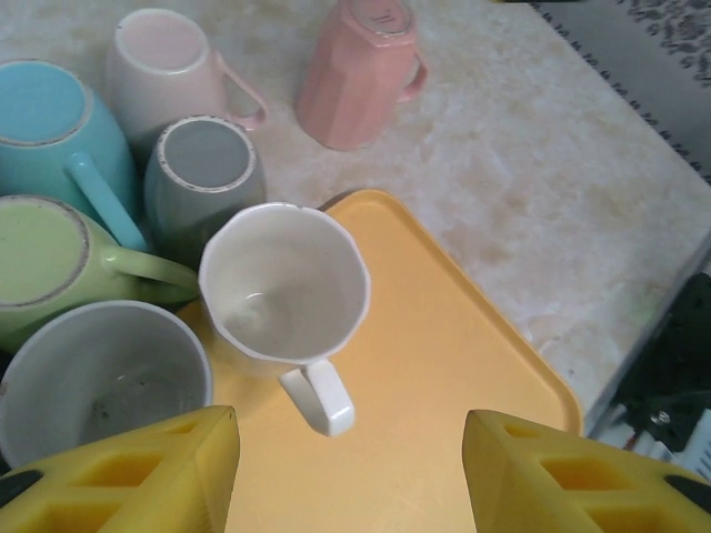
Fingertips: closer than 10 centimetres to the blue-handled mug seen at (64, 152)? no
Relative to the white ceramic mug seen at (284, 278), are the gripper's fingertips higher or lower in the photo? The gripper's fingertips are lower in the photo.
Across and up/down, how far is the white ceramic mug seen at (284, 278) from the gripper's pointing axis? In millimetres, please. Move the gripper 43 millimetres to the left and 56 millimetres down.
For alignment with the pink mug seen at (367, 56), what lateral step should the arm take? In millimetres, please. Estimate: 10 millimetres to the right.
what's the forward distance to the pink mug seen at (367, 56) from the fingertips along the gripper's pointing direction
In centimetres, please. 26.9 centimetres ahead.
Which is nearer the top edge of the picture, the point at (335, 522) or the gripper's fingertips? The gripper's fingertips are nearer the top of the picture than the point at (335, 522).
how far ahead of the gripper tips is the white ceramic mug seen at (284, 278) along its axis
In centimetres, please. Something like 18.1 centimetres.
